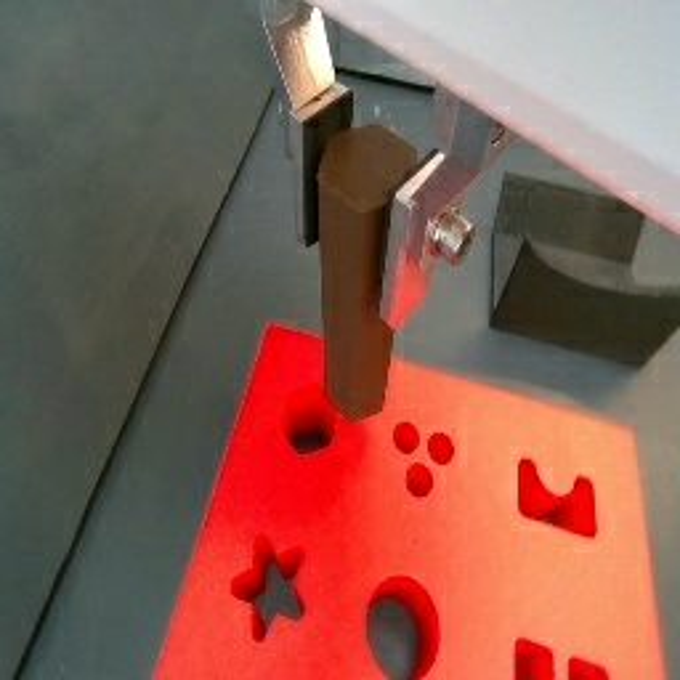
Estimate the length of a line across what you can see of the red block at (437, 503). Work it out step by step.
True size: about 23.3 cm
Opposite edges: (211, 503), (641, 503)
Apparent size = 641 - 211 = 430 px
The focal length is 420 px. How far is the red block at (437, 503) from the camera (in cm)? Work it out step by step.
Depth = focal length * true size / apparent size = 420 * 23.3 / 430 = 22.8 cm
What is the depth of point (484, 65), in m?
0.068
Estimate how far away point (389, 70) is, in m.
0.465
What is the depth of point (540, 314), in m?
0.310
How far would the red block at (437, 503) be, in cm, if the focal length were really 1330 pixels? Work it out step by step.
Depth = focal length * true size / apparent size = 1330 * 23.3 / 430 = 72.1 cm
